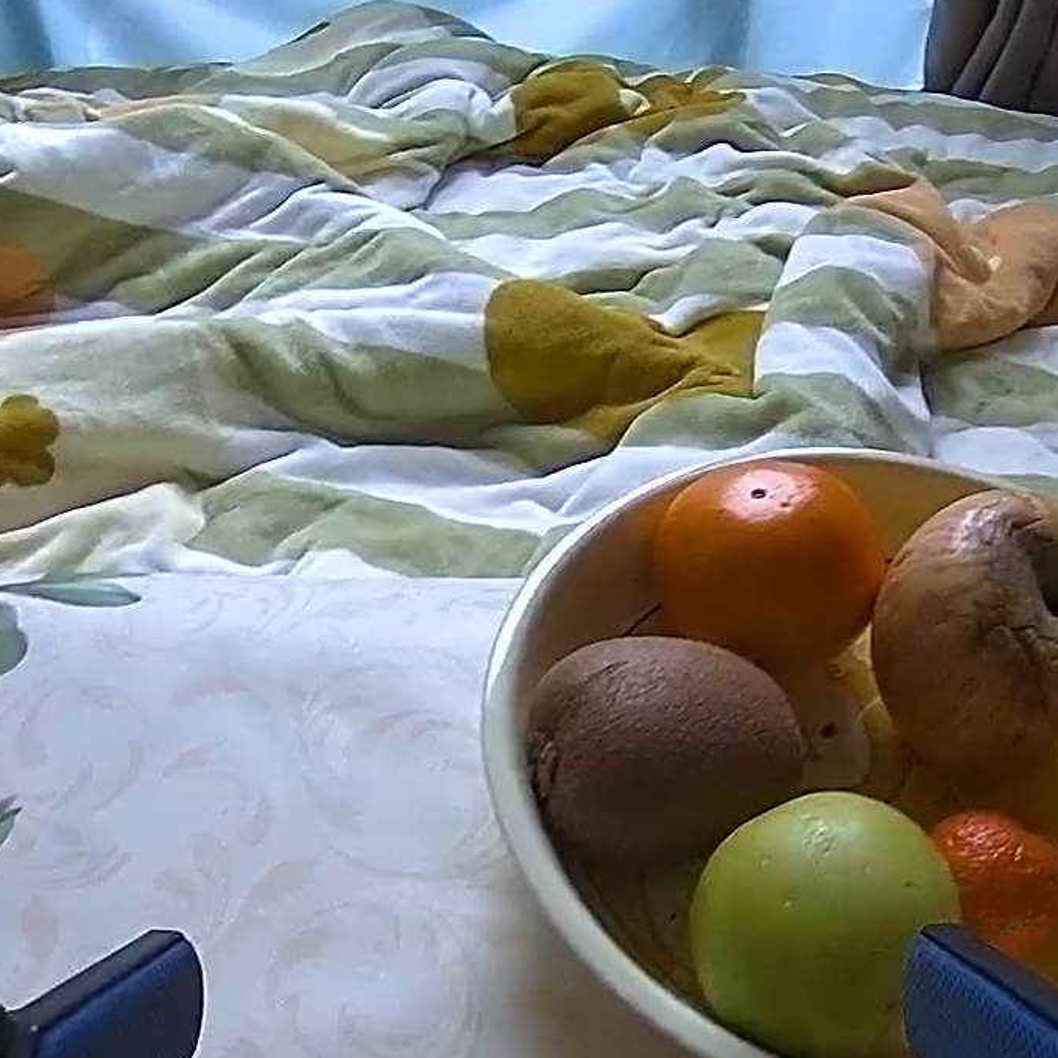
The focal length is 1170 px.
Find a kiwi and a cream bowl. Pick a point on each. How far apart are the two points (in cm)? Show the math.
Kiwi: pixel (666, 748), depth ≈ 24.1 cm
Cream bowl: pixel (514, 683), depth ≈ 26.3 cm
Difference in the image plane ≈ 3.5 cm
Depth difference = 26.3 - 24.1 = 2.2 cm
Straight-line distance = √(difference in the image plane² + depth difference²) = √(3.5² + 2.2²) = 4.1 cm
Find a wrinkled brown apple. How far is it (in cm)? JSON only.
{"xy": [1013, 631], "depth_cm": 23.8}
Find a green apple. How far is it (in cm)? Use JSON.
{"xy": [818, 924], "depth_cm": 20.3}
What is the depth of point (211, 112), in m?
0.808
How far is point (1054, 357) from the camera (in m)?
0.766
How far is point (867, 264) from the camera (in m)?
0.720
